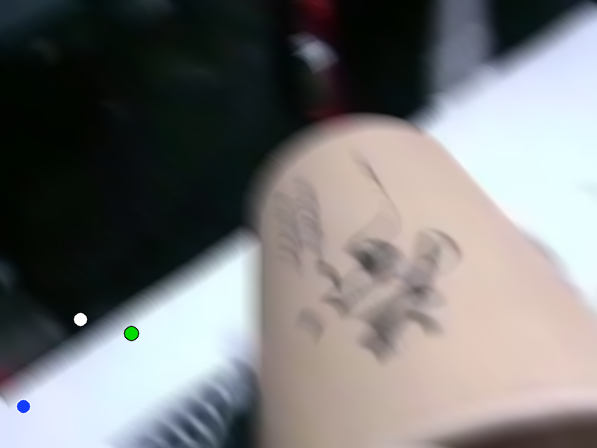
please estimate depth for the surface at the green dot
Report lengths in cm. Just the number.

49.3

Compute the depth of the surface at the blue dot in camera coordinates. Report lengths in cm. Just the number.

47.1

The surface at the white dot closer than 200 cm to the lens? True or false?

true

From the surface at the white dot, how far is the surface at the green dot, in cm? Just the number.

33.6

